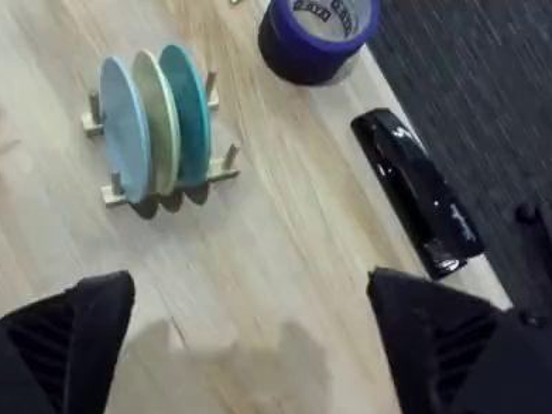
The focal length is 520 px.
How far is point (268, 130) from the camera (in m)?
0.510
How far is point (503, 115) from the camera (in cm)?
164.3
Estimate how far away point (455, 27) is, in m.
1.661
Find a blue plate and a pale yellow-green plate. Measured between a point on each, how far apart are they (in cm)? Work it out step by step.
Blue plate: at (177, 64), depth ≈ 39.1 cm
Pale yellow-green plate: at (148, 77), depth ≈ 38.1 cm
Gap in the image plane ≈ 2.3 cm
Depth gap = 39.1 − 38.1 = 1.0 cm
Total distance = √(gap in the image plane² + depth gap²) = √(2.3² + 1.0²) = 2.5 cm
